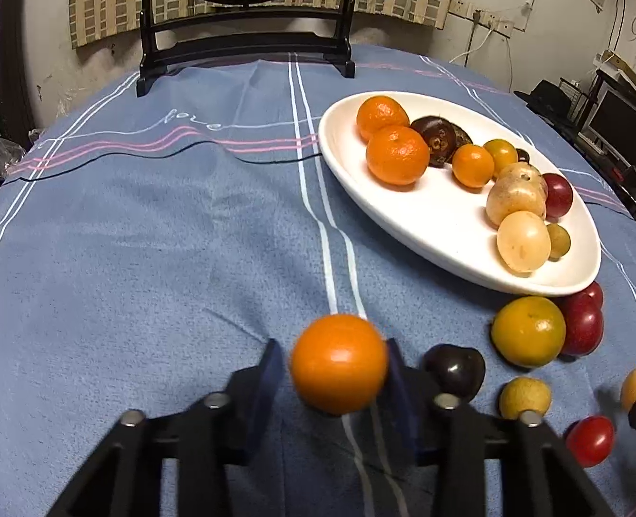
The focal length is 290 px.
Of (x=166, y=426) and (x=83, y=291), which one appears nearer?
(x=166, y=426)

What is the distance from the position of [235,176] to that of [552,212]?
10.19 inches

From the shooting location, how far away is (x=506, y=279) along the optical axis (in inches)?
4.74

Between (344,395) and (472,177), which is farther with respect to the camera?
(472,177)

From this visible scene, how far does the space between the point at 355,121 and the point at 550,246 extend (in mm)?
184

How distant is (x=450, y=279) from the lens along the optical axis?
6.17 inches

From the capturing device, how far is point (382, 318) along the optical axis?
5.32 inches

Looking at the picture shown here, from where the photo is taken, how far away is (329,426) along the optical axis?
0.105 m

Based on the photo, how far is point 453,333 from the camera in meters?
0.134

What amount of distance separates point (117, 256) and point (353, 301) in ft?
0.463

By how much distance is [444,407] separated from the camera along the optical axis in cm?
6.9

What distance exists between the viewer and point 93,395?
96 mm

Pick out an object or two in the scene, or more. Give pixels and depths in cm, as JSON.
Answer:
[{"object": "orange mandarin", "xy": [338, 366], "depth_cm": 9.3}, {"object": "blue striped cloth", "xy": [141, 255], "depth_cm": 15.0}]

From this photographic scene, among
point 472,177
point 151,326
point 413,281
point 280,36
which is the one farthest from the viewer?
point 280,36

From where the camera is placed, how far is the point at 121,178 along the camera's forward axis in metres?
0.186

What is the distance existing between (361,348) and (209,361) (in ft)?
0.219

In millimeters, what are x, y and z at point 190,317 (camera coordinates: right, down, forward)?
(-61, 27, 129)

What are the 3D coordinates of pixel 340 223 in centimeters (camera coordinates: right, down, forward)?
(1.4, -2.2, 18.1)
